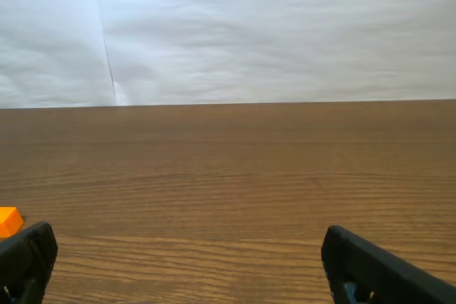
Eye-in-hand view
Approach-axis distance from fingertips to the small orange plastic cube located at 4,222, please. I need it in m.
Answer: 0.166
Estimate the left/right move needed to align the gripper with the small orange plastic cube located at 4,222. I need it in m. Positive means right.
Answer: -0.216
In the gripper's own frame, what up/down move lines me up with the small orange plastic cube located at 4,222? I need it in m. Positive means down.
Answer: 0.146
